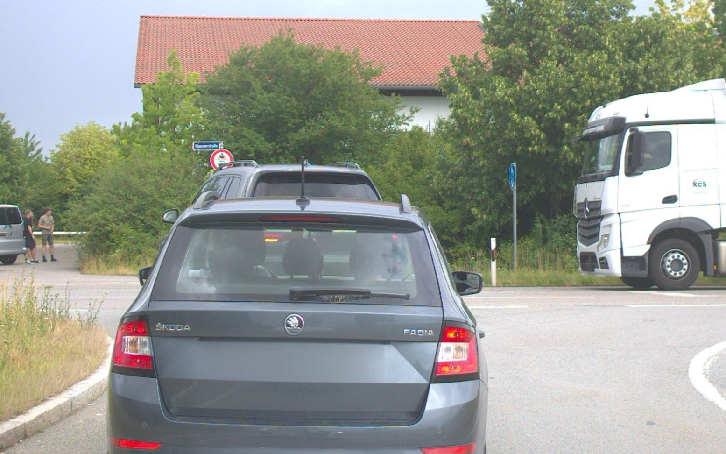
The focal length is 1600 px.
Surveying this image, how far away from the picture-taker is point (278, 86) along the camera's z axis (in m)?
48.7

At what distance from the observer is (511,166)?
137 ft

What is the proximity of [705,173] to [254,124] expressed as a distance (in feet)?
68.6

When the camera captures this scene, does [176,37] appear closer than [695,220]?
No

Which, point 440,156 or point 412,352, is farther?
point 440,156

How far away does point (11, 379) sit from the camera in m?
11.0

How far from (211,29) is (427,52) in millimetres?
9651

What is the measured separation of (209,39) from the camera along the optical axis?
6503cm

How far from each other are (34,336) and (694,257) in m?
19.0

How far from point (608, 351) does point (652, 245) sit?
14.4 metres

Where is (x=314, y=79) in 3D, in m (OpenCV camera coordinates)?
(-1.44, -4.41, 48.00)

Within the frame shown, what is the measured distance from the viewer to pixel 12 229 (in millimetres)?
51643

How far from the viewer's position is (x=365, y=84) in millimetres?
47516

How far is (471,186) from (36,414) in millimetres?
33263

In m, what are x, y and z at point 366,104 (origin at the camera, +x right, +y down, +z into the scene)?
(0.09, -3.72, 48.89)

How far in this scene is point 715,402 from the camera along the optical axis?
1221 cm

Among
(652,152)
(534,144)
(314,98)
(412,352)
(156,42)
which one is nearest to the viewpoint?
(412,352)

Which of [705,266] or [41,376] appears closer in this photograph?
[41,376]

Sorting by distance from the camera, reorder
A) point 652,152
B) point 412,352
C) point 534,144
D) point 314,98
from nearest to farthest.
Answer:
point 412,352, point 652,152, point 534,144, point 314,98

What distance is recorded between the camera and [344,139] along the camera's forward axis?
48.1 meters

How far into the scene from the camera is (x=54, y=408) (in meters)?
10.2

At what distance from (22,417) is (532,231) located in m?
36.7

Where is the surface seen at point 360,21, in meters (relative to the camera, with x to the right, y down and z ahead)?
(-0.09, -8.99, 70.50)
